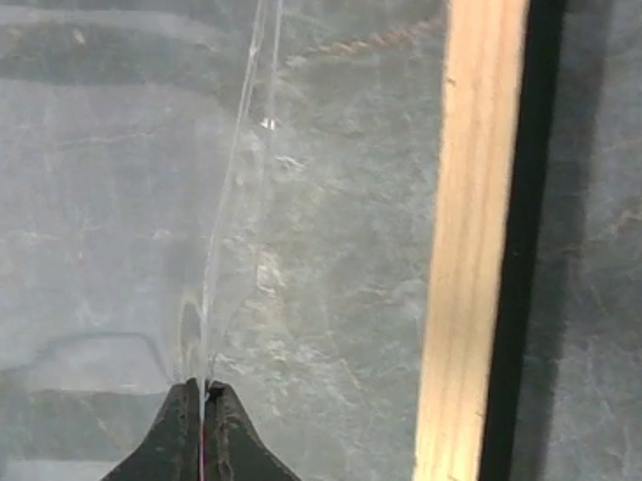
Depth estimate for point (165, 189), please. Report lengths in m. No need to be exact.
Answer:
0.23 m.
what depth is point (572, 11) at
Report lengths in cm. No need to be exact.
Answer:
About 16 cm.
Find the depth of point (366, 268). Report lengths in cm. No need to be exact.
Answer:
Its depth is about 20 cm.
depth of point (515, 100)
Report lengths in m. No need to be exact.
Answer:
Its depth is about 0.16 m.
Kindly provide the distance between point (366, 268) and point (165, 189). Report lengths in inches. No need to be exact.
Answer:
Around 3 in.
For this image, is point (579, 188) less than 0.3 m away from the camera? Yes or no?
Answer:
yes
